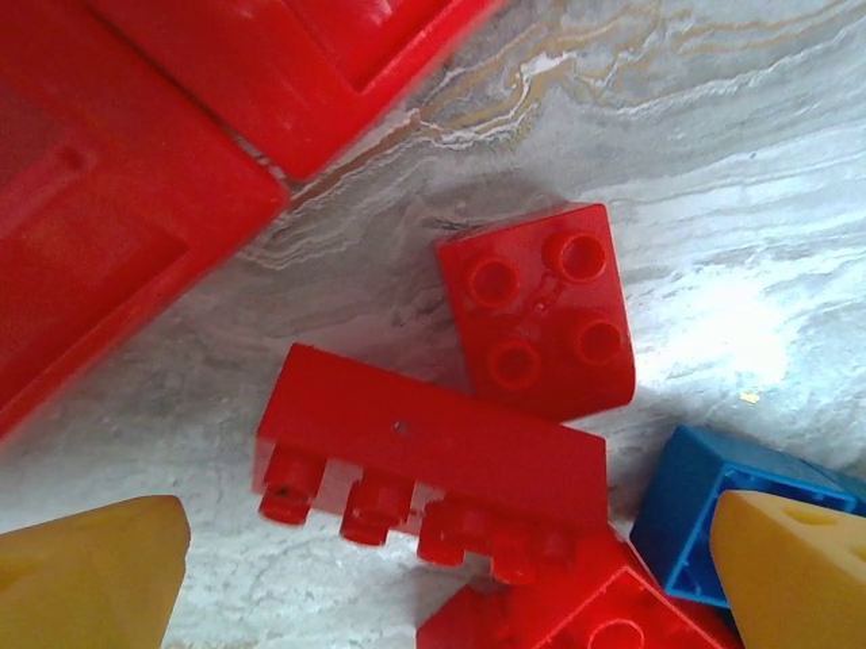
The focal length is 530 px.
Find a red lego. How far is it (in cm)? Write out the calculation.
Position in the image: (533, 284)
Edges: (461, 339), (623, 299)
Size in pixels = √((623 - 461)² + (339 - 299)²) = 167 px
Real size ≈ 3.1 cm
Depth = focal length × real size / size in pixels = 530 × 3.1 / 167 = 9.8 cm
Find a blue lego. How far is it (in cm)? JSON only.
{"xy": [705, 463], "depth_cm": 10.9}
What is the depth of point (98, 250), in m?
0.070
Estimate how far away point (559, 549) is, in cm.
9.6
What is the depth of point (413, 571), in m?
0.132
